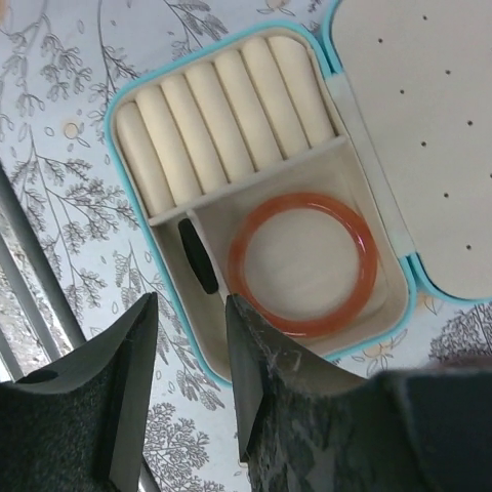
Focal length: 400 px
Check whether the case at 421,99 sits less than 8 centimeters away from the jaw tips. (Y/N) N.
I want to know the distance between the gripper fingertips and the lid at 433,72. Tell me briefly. The gap between the jaw tips and the lid at 433,72 is about 14.9 centimeters.
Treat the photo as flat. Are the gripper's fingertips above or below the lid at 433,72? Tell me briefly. The gripper's fingertips appear below the lid at 433,72 in the photo.
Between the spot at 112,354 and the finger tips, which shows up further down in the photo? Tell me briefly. The spot at 112,354 is further down in the photo.
